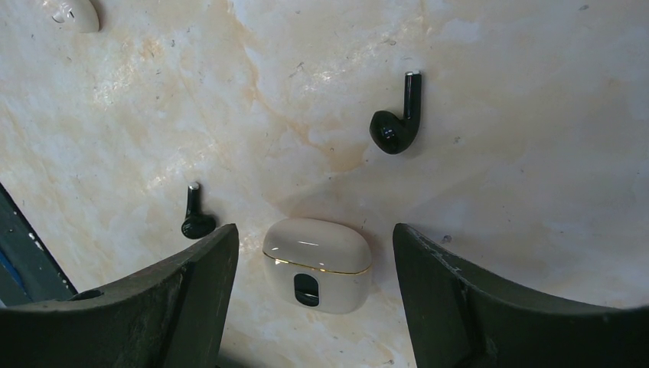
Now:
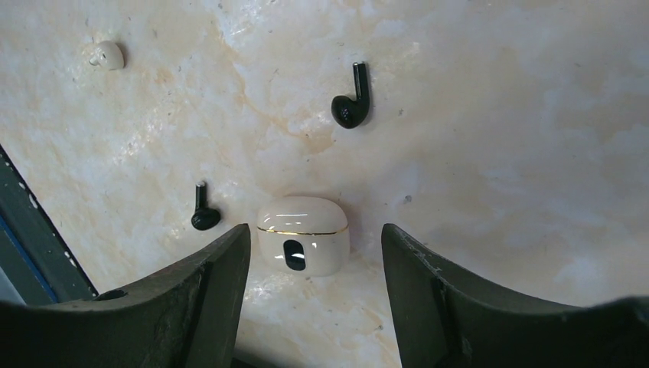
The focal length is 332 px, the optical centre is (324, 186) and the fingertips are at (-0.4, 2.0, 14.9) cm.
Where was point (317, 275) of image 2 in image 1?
[331, 312]
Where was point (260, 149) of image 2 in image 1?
[271, 155]
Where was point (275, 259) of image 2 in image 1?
[281, 288]
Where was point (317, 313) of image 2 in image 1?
[321, 337]
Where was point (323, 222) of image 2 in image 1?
[343, 259]
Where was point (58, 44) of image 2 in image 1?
out of view
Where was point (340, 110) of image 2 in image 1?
[382, 128]
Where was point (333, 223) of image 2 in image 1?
[355, 261]
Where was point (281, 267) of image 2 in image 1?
[288, 297]
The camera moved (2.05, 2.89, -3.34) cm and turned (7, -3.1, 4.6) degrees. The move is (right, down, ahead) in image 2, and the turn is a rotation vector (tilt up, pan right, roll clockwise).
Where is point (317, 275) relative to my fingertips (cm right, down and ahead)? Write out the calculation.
Match in image 1: (331, 312)
Lens distortion: small
Without the rotation = (331, 312) rotated by (-7, 3.1, -4.6) degrees = (362, 360)
Disparity in y = 360 - 275 = 85 px
Pixels from centre = 360 - 186 = 174 px
Depth = (focal length * move down - pixels from centre * move ahead) / disparity = (332 * 2.89 - 174 * (-3.34)) / 85 = (959.48 - (-581.16)) / 85 = 1540.64 / 85 = 18.1 cm
Right of the camera = (x - centre x) * depth / focal length = (317 - 324) * 18.1 / 332 = -0.4 cm
Down from the camera = (y - centre y) * depth / focal length = (275 - 186) * 18.1 / 332 = 4.9 cm
From the fingertips = (right, down, depth) - fingertips = (-0.4, 4.9, 18.1) - (-0.4, 2.0, 14.9) = (0.0, 2.9, 3.2) cm
Would the fingertips close on that exact spot? no
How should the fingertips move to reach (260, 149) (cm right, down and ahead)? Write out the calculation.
Match in image 1: (271, 155)
Lens distortion: small
Without the rotation = (271, 155) rotated by (-7, 3.1, -4.6) degrees = (289, 199)
Disparity in y = 199 - 149 = 50 px
Pixels from centre = 199 - 186 = 13 px
Depth = (focal length * move down - pixels from centre * move ahead) / disparity = (332 * 2.89 - 13 * (-3.34)) / 50 = (959.48 - (-43.42)) / 50 = 1002.9 / 50 = 20.1 cm
Right of the camera = (x - centre x) * depth / focal length = (260 - 324) * 20.1 / 332 = -3.9 cm
Down from the camera = (y - centre y) * depth / focal length = (149 - 186) * 20.1 / 332 = -2.2 cm
From the fingertips = (right, down, depth) - fingertips = (-3.9, -2.2, 20.1) - (-0.4, 2.0, 14.9) = (-3.5, -4.2, 5.2) cm
Would the fingertips close on that exact spot? no
